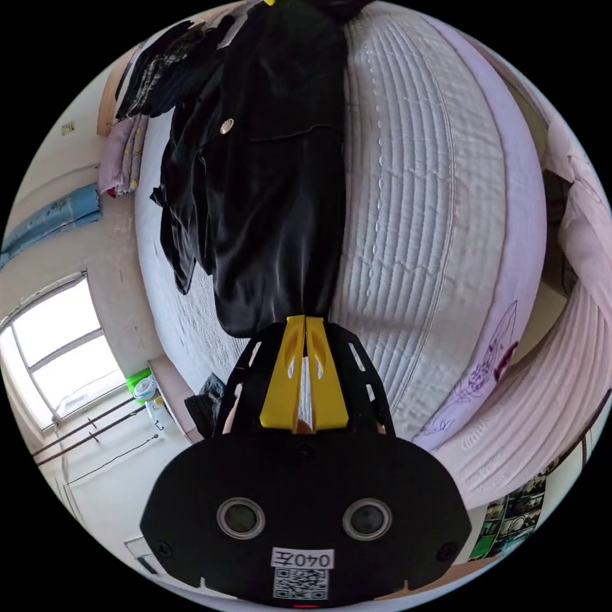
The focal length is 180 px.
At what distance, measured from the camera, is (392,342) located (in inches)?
5.89

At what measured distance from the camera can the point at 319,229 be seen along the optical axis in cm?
14.1

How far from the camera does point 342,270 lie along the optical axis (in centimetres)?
15.4

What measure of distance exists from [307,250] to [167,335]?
1.347 m

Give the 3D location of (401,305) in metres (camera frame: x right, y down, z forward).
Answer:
(0.075, -0.005, 0.135)

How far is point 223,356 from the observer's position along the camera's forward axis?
41.2 cm

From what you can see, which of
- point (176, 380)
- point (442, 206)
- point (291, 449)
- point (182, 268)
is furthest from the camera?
point (176, 380)

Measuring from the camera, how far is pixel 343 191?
0.419ft

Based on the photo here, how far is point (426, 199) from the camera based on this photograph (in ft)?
0.317

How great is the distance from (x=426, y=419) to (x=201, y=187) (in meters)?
0.452

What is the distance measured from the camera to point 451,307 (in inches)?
4.41

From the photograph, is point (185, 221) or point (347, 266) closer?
point (347, 266)

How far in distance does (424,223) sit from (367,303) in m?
0.080

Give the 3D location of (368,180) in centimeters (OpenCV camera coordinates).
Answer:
(4.6, -10.2, 11.3)

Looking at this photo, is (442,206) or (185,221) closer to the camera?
(442,206)

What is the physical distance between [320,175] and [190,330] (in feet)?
2.062

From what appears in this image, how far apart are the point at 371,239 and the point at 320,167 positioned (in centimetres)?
7.6

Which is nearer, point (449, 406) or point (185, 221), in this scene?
point (449, 406)

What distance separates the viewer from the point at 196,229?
265 millimetres

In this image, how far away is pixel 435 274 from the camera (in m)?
0.112

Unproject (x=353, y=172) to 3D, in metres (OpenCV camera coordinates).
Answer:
(0.035, -0.112, 0.117)

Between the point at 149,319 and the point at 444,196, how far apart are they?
2.252 meters

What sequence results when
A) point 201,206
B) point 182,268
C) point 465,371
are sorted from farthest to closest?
point 182,268 > point 201,206 > point 465,371
